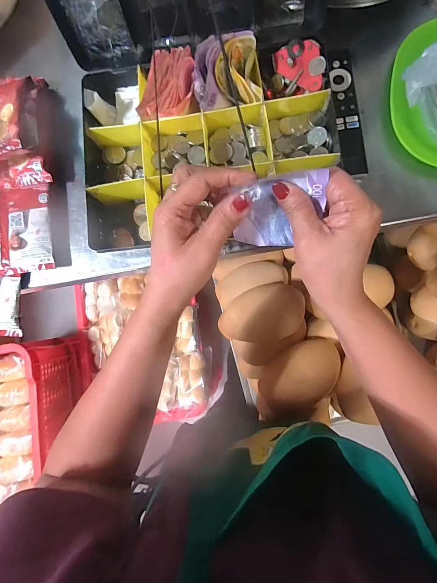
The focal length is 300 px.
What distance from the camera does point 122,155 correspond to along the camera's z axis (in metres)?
0.39

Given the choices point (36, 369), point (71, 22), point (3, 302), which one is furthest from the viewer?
point (36, 369)

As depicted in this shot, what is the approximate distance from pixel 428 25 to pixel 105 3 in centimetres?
37.2

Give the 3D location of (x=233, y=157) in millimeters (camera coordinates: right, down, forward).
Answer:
(19, -167, 356)

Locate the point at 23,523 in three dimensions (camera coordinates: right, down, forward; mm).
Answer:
(-134, 157, 216)

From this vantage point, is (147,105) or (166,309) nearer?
(166,309)

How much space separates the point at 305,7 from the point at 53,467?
1.801 feet

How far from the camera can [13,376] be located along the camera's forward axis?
0.75 m

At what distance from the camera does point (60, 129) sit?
0.39 meters

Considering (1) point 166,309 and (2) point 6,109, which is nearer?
(1) point 166,309

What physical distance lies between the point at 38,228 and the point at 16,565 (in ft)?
1.09

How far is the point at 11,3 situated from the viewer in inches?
14.90

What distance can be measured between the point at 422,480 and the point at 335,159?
1.045 feet

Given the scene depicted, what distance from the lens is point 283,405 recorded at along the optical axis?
18.50 inches

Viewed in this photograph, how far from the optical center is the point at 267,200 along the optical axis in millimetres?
251

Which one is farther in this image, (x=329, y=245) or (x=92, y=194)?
(x=92, y=194)

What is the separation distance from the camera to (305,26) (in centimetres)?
33.3

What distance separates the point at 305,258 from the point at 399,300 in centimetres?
51.0

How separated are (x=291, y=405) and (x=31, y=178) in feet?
1.60

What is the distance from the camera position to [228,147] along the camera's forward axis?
358 millimetres

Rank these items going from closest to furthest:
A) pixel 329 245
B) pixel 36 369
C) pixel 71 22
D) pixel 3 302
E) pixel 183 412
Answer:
1. pixel 329 245
2. pixel 71 22
3. pixel 3 302
4. pixel 36 369
5. pixel 183 412

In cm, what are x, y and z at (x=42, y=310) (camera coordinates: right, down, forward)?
(-71.9, 7.0, 122.3)

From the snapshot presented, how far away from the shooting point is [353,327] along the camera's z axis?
0.795ft
